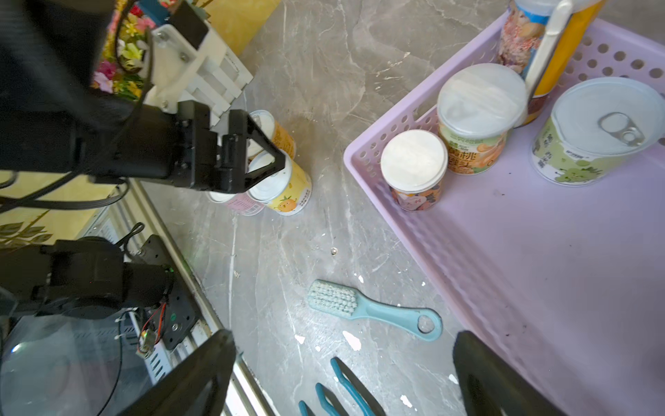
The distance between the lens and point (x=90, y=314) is 28.9 cm.
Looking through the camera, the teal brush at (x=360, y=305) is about 28.6 cm away.
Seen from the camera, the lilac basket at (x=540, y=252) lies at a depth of 24.2 cm.
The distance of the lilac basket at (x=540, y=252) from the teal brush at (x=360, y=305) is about 19.9 cm.
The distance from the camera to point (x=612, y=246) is 22.4 cm.
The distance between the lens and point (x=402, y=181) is 23.8 cm.
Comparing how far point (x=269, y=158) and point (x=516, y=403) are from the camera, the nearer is point (x=516, y=403).
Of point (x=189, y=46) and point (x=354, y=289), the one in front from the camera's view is point (x=189, y=46).
